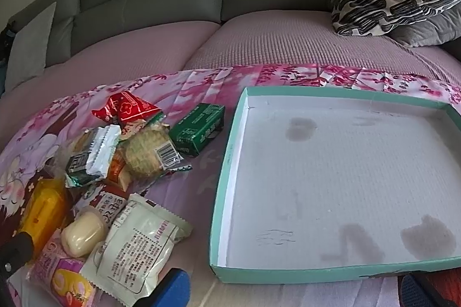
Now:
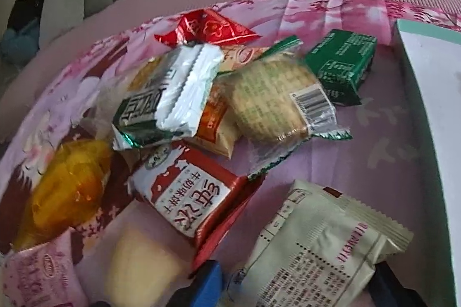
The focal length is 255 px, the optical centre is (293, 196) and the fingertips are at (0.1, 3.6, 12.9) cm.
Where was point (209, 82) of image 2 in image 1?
[113, 147]
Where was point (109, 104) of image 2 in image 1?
[63, 158]
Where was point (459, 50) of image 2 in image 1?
[304, 100]
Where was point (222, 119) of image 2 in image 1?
[122, 169]
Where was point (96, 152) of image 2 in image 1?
[58, 187]
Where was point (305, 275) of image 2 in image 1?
[139, 246]
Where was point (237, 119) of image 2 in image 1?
[128, 167]
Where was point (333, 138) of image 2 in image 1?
[178, 172]
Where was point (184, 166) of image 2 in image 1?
[104, 194]
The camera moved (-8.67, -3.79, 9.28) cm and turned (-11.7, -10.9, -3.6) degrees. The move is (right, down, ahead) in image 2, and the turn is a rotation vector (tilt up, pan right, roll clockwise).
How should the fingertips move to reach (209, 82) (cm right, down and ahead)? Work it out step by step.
Match in image 1: (113, 147)
Lens distortion: too large to triangulate
Estimated depth ≈ 11.9 cm
Right of the camera ≈ -4.4 cm
Down from the camera ≈ -6.0 cm
From the fingertips = (right, down, depth) - fingertips = (-4.4, -6.0, 11.9) - (0.1, 3.6, 12.9) = (-4.5, -9.6, -1.0) cm
Between the fingers? no
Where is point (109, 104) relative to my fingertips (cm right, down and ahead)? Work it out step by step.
Match in image 1: (63, 158)
Lens distortion: too large to triangulate
Estimated depth ≈ 13.7 cm
Right of the camera ≈ -13.1 cm
Down from the camera ≈ -6.6 cm
From the fingertips = (right, down, depth) - fingertips = (-13.1, -6.6, 13.7) - (0.1, 3.6, 12.9) = (-13.2, -10.2, 0.8) cm
Between the fingers? no
